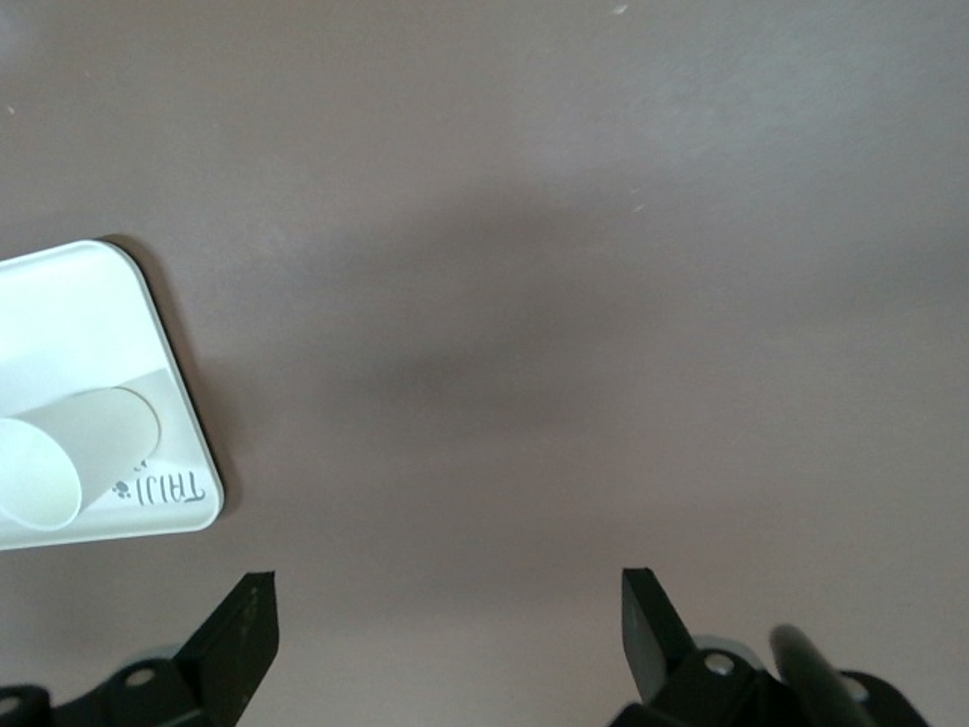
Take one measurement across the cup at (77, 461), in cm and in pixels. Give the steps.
Actual size ≈ 6.8 cm
Edge pixels: (59, 402), (90, 503)
Size in pixels = sqrt((90 - 59)^2 + (503 - 402)^2) = 106 px
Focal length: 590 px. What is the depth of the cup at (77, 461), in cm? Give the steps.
Depth = focal length * actual size / size in pixels = 590 * 6.8 / 106 = 37.8 cm
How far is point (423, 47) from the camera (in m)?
0.318
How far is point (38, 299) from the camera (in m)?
0.412
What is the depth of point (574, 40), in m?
0.303
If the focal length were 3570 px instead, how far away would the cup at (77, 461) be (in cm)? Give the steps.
Depth = focal length * actual size / size in pixels = 3570 * 6.8 / 106 = 229.0 cm
